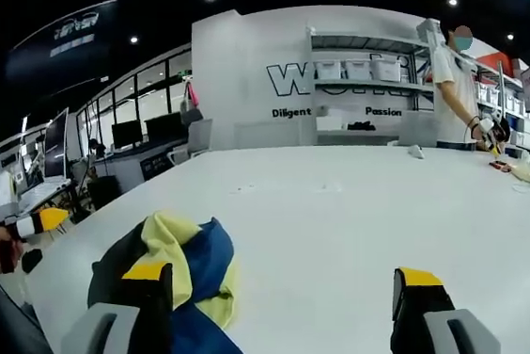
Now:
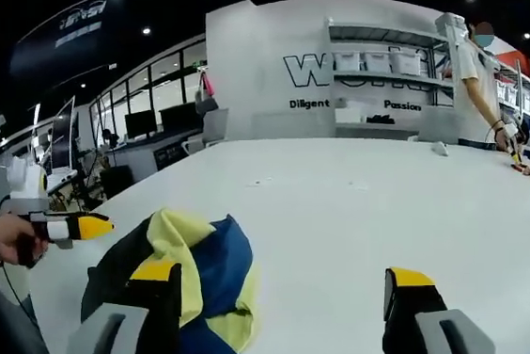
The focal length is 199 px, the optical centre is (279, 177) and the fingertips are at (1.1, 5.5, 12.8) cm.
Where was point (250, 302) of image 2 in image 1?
[231, 286]
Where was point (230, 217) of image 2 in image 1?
[215, 220]
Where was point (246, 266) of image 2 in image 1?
[228, 259]
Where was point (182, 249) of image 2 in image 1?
[174, 245]
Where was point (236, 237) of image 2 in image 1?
[219, 236]
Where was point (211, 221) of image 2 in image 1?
[198, 224]
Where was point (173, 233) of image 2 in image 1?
[165, 233]
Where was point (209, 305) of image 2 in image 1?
[196, 291]
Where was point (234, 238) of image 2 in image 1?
[217, 237]
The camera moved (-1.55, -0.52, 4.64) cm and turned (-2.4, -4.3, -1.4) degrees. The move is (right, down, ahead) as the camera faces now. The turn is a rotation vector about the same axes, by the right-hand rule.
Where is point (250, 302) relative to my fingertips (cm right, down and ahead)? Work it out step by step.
In image 1: (231, 286)
Lens distortion: too large to triangulate
Depth ≈ 17.9 cm
Right of the camera ≈ -3.1 cm
Down from the camera ≈ 13.1 cm
From the fingertips = (right, down, depth) - fingertips = (-3.1, 13.1, 17.9) - (1.1, 5.5, 12.8) = (-4.2, 7.6, 5.1) cm
Is that point where the fingertips would close? no
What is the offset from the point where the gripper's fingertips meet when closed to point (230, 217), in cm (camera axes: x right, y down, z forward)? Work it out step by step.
In image 1: (215, 220)
Lens distortion: small
With the camera's turn undone = (215, 220) rotated by (2.4, 4.3, 1.4) degrees = (231, 209)
Parallax in y = 209 - 217 = -8 px, too small to triangulate
Depth ≈ 30.1 cm
Right of the camera ≈ -7.6 cm
Down from the camera ≈ 6.3 cm
From the fingertips = (right, down, depth) - fingertips = (-7.6, 6.3, 30.1) - (1.1, 5.5, 12.8) = (-8.7, 0.8, 17.3) cm
Is that point where the fingertips would close? no
